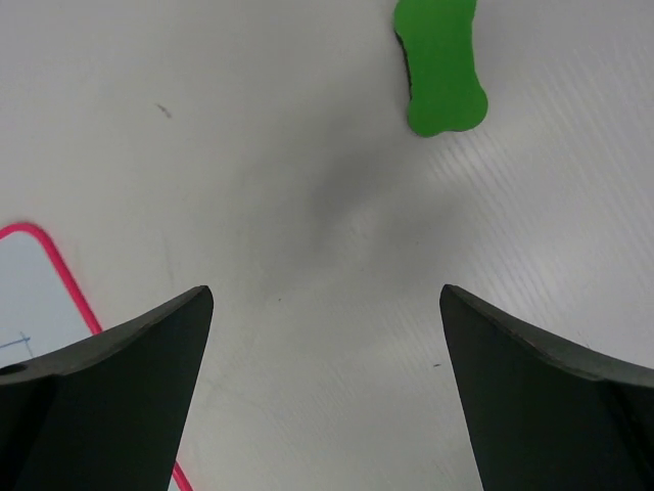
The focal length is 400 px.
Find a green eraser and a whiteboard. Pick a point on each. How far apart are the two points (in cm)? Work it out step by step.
Green eraser: pixel (432, 28), depth: about 20.3 cm
Whiteboard: pixel (46, 316), depth: about 30.8 cm
Gap in the image plane: about 32.0 cm
Depth gap = 30.8 - 20.3 = 10.5 cm
Total distance = sqrt(gap in the image plane^2 + depth gap^2) = sqrt(32.0^2 + 10.5^2) = 33.7 cm
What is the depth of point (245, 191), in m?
0.25
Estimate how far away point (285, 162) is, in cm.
24.3
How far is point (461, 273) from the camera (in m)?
0.24
